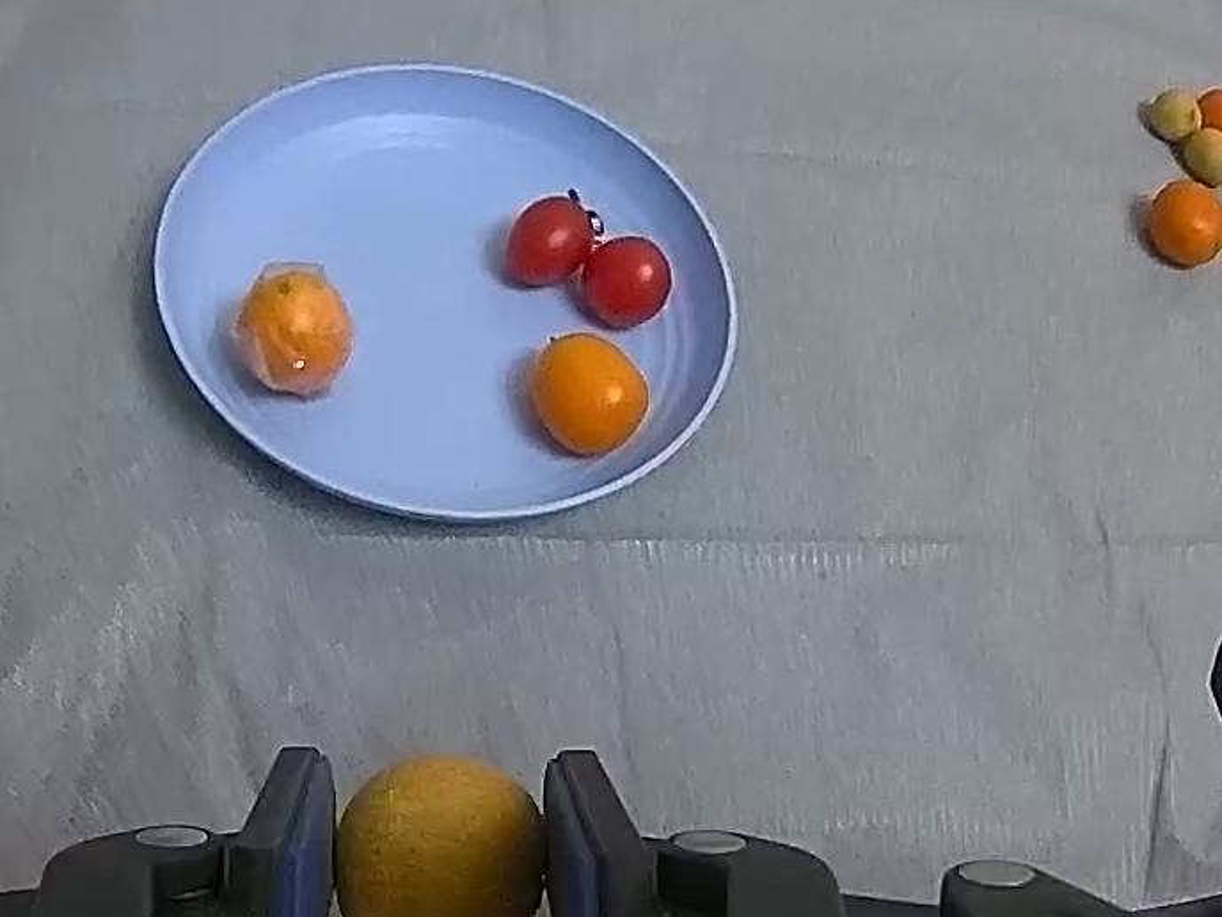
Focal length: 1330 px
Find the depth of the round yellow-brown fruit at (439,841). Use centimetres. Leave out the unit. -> 13.2
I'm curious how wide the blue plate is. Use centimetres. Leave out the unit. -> 19.4
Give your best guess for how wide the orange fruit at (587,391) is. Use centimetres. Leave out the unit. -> 3.8
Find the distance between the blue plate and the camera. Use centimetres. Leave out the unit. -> 47.2
